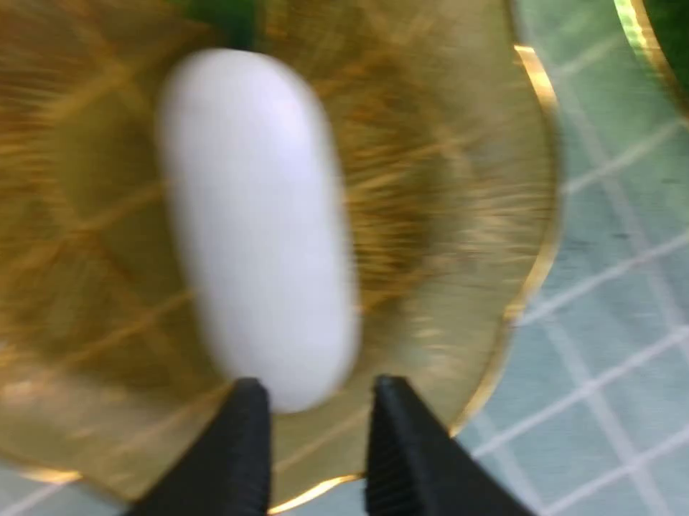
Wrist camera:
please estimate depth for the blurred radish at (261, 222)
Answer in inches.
8

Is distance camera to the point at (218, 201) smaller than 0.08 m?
no

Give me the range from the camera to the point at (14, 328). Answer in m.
0.24

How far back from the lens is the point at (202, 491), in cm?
8

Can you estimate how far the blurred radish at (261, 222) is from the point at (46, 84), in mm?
99

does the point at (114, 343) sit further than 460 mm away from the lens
no

